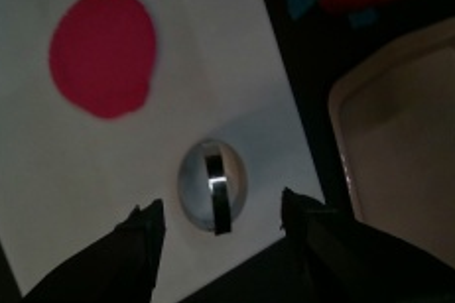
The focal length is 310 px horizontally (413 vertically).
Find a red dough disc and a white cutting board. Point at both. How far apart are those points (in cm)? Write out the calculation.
Red dough disc: pixel (103, 52), depth ≈ 25.4 cm
White cutting board: pixel (201, 4), depth ≈ 26.5 cm
Difference in the image plane ≈ 8.8 cm
Depth difference = 26.5 − 25.4 = 1.1 cm
Straight-line distance = √(difference in the image plane² + depth difference²) = √(8.8² + 1.1²) = 8.9 cm
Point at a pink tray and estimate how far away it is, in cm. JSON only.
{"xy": [398, 122], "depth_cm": 28.4}
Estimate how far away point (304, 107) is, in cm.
28.0
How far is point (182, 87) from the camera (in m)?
0.267
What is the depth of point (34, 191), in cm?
25.8
